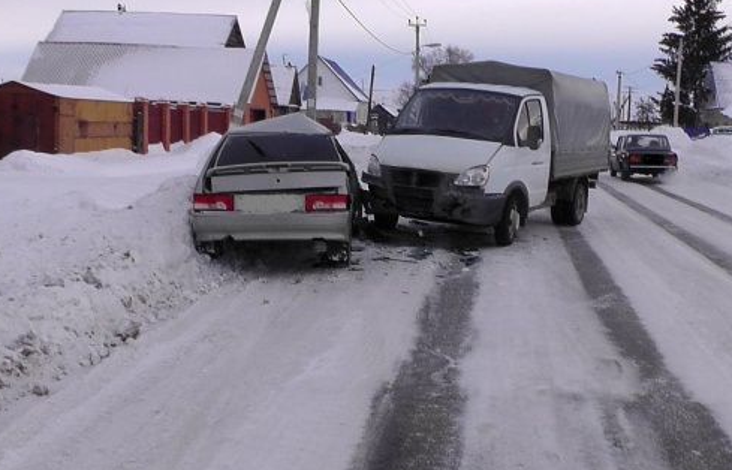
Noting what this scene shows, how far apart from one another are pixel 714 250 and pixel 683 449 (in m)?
8.57

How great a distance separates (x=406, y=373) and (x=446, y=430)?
1.19 metres

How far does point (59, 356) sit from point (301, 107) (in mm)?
65777

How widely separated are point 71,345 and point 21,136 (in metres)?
22.4

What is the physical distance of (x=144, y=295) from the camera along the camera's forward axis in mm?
8494

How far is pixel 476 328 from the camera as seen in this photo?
26.5 feet

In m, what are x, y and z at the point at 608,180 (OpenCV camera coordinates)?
(8.28, -1.87, 32.38)

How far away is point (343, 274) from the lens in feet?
34.3

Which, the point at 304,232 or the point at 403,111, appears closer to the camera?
the point at 304,232

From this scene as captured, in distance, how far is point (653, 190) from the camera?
26841mm

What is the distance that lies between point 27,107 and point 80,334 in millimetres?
22311

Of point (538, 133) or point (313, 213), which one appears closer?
point (313, 213)

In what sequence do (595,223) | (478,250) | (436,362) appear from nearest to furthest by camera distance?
(436,362) < (478,250) < (595,223)

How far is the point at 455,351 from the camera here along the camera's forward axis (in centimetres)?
735

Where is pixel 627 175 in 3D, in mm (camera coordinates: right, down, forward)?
(8949, -2020, 32366)

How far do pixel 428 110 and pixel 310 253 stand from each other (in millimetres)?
3282

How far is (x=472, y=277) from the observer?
1051cm

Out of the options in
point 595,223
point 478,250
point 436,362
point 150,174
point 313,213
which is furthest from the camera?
point 150,174

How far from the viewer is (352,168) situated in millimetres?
11636

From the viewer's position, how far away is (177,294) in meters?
8.99

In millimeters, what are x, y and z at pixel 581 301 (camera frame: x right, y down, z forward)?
(2115, 654, 9318)

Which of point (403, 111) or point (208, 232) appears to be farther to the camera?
point (403, 111)

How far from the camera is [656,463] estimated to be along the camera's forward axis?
5068mm
